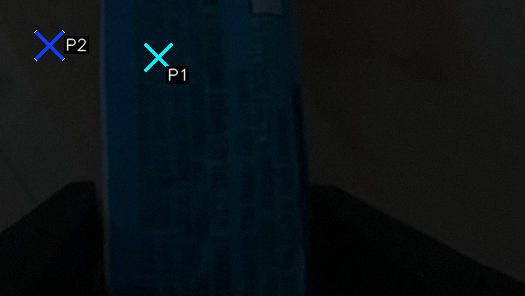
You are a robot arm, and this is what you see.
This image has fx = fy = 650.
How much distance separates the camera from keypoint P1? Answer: Around 0.092 m.
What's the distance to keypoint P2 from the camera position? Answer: Around 0.112 m.
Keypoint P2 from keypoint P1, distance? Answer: Around 0.031 m.
